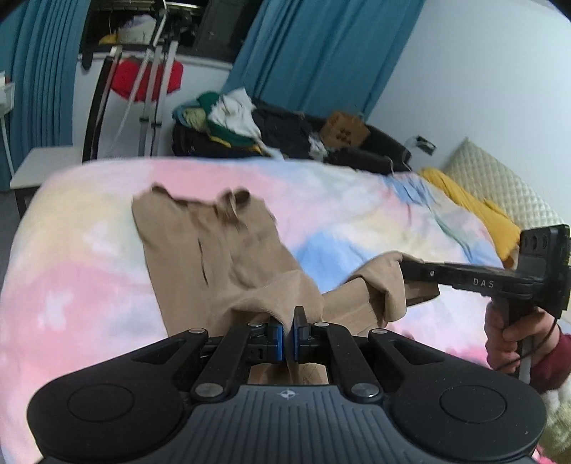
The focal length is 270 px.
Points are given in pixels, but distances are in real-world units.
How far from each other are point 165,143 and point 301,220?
4.823 ft

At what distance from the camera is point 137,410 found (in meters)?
0.05

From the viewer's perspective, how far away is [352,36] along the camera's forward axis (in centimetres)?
154.1

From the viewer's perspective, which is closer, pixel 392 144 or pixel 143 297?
pixel 143 297

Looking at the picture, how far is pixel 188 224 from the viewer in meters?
0.49

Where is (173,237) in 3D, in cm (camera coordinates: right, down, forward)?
(-20.6, -2.1, 45.9)

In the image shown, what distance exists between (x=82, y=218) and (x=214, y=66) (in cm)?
158.5

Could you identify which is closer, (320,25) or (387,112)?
(320,25)

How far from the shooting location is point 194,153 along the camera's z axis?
126.5 centimetres

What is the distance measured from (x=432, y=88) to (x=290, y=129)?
1329mm

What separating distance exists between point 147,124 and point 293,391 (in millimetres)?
1479

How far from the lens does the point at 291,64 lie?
1.59 meters

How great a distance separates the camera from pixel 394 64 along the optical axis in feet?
6.05

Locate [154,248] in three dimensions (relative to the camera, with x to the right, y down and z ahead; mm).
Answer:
(-232, 0, 431)

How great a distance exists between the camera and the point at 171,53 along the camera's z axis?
0.85m

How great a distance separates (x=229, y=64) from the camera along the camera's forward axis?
1.48 metres

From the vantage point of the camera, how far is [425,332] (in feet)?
1.78

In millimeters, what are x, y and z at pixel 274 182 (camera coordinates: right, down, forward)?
(-30, -192, 752)

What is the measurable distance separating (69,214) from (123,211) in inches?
4.82

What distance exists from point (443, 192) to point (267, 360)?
160.9 cm

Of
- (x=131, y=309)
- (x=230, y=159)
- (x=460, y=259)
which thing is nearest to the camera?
(x=131, y=309)

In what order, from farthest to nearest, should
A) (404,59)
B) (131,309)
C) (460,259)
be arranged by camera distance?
(404,59) → (460,259) → (131,309)

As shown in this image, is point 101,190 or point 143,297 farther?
point 101,190
